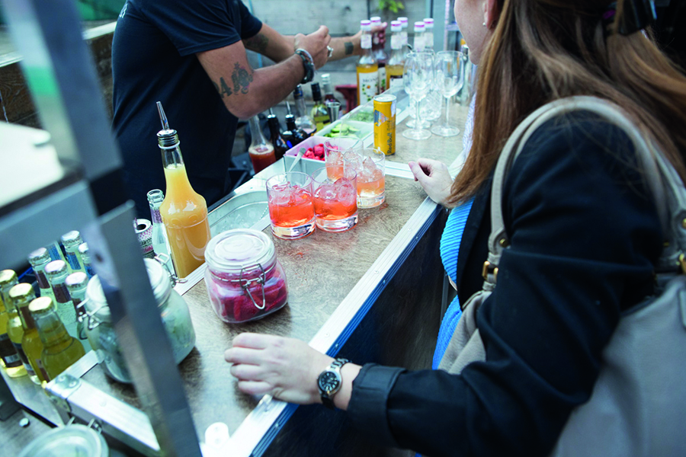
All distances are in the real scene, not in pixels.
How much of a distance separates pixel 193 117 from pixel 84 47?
1.55 metres

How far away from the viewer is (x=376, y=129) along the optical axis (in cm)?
169

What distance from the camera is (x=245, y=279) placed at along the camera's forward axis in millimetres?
896

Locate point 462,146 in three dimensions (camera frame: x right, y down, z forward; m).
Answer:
(0.48, -0.33, 1.82)

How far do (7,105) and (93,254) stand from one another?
8.63ft

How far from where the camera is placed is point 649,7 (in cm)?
66

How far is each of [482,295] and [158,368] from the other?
1.91 ft

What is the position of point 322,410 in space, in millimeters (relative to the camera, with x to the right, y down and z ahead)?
(-44, 381, 939)

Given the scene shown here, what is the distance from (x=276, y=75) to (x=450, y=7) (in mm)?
1343

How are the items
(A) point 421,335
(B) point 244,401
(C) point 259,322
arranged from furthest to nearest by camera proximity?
(A) point 421,335, (C) point 259,322, (B) point 244,401

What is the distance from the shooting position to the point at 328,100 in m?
2.36

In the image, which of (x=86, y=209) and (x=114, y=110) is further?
(x=114, y=110)

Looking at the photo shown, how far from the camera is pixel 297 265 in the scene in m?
1.15

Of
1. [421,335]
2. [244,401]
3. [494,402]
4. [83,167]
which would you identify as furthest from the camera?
[421,335]

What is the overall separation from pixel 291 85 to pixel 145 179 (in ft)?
2.47

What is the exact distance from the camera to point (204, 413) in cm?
79

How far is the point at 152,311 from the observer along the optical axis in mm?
487

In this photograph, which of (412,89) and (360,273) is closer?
(360,273)

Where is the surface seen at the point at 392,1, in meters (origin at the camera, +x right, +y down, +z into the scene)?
(0.43, -1.97, 3.88)

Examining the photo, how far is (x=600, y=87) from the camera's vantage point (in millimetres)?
693

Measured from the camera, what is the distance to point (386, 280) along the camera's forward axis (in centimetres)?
112

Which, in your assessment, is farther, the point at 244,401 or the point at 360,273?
the point at 360,273

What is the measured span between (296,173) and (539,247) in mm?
828
